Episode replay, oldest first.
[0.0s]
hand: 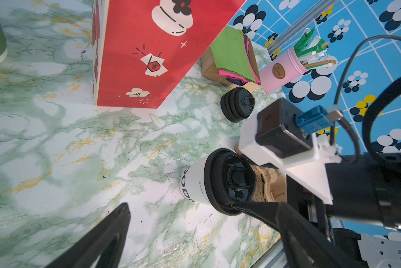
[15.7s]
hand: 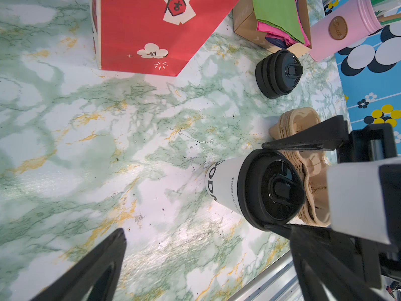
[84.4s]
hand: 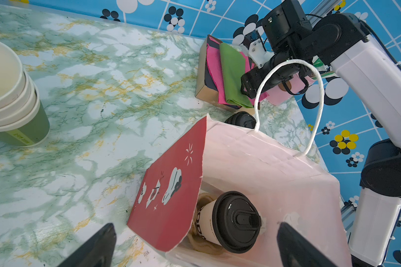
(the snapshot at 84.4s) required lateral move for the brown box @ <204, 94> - right
